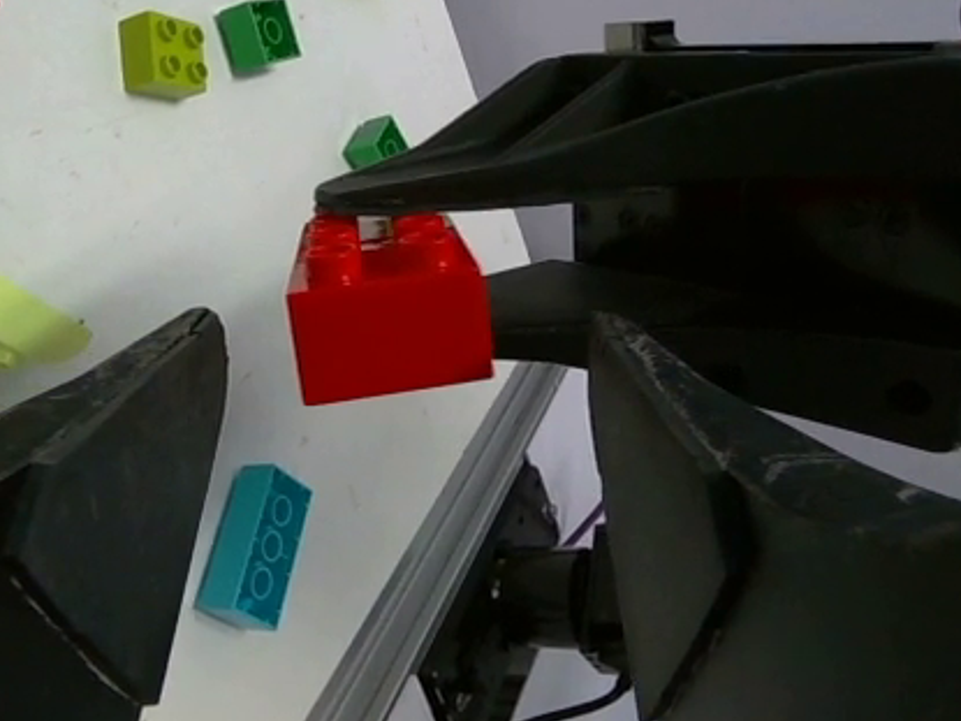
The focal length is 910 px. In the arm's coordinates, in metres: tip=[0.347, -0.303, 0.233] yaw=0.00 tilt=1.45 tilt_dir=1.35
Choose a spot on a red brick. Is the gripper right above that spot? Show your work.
Red brick: pixel (385, 314)
Spot straight below the gripper: (404, 330)
Error right in the picture ≈ -0.004 m
Error up in the picture ≈ 0.002 m
Picture right, in the arm's axes = (cos(yaw), sin(yaw)) = (cos(0.00), sin(0.00)) = (1.000, 0.000)
Picture up, in the arm's axes = (-sin(yaw), cos(yaw)) = (0.000, 1.000)
Move = error right * picture right + error up * picture up = -0.004 * (1.000, 0.000) + 0.002 * (0.000, 1.000) = (-0.004, 0.002) m
New position = tip + move = (0.347, -0.303) + (-0.004, 0.002) = (0.343, -0.301) m
Distance to move = sqrt((-0.004)^2 + 0.002^2) = 0.004 m
Lined up (within 0.02 m)? 0.004 < 0.02, so yes
